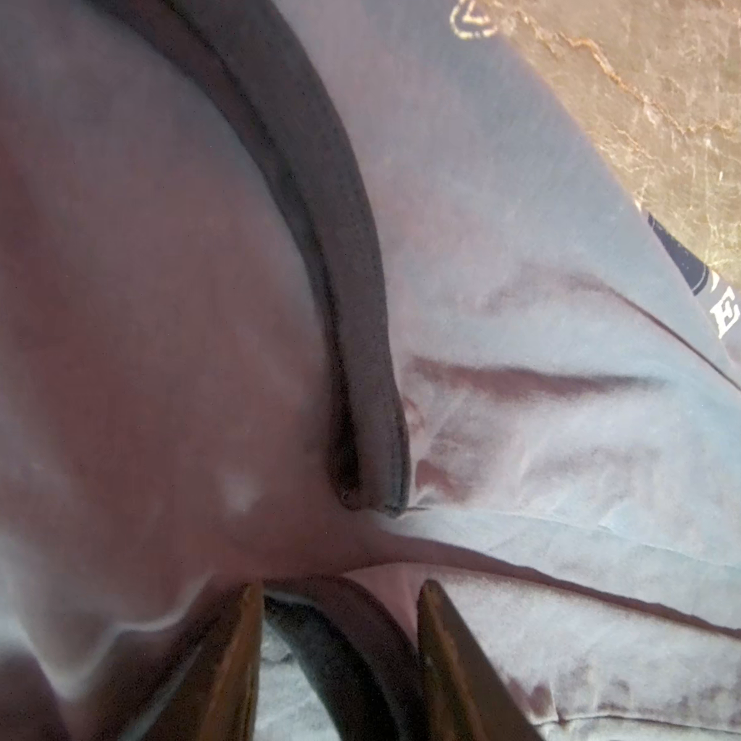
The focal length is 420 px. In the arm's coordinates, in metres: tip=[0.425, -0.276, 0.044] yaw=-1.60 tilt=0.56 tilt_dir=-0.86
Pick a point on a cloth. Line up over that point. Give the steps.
Cloth: at (630, 433)
Where the gripper would land: (290, 540)
Error right in the image ≈ 0.135 m
Error up in the image ≈ 0.018 m
Image right, in the arm's axes = (cos(yaw), sin(yaw)) = (cos(-1.60), sin(-1.60)) = (-0.029, -1.000)
Image up, in the arm's axes = (-sin(yaw), cos(yaw)) = (1.000, -0.029)
Move = error right × image right + error up × image up = 0.135 × (-0.029, -1.000) + 0.018 × (1.000, -0.029) = (0.014, -0.136) m
Target = tip + move = (0.425, -0.276) + (0.014, -0.136) = (0.439, -0.412) m
Distance to move = √(0.014² + (-0.136)²) = 0.137 m
Lined up to begin with (within 0.02 m)? 0.137 ≥ 0.02, so no
